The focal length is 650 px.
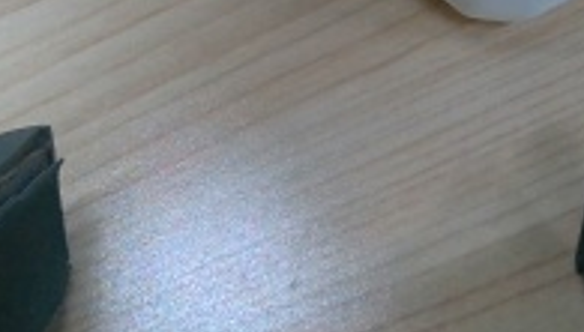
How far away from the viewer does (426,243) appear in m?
0.10

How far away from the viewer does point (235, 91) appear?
0.371ft

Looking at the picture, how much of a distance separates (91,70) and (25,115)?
1.4 centimetres

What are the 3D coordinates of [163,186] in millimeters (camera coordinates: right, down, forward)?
(-21, 3, 104)

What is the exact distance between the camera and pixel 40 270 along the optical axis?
0.08 metres

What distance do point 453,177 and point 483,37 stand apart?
30 millimetres

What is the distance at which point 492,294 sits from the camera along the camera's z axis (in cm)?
9.9

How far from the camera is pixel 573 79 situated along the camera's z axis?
11.8 cm

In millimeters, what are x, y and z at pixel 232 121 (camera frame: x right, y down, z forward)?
(-10, -8, 110)

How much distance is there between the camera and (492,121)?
113mm

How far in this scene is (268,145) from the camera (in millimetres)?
109

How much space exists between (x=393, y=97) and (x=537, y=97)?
1.01 inches

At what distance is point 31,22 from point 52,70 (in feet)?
0.04

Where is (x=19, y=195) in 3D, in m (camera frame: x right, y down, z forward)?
(-0.031, 0.003, 0.072)

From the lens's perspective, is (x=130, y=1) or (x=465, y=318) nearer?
(x=465, y=318)

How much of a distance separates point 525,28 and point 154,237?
0.255ft

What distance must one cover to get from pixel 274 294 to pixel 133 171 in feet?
0.10

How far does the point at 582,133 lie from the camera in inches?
4.44

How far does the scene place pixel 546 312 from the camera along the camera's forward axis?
0.323 feet

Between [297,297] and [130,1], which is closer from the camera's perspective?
[297,297]

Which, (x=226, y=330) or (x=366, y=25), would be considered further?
(x=366, y=25)
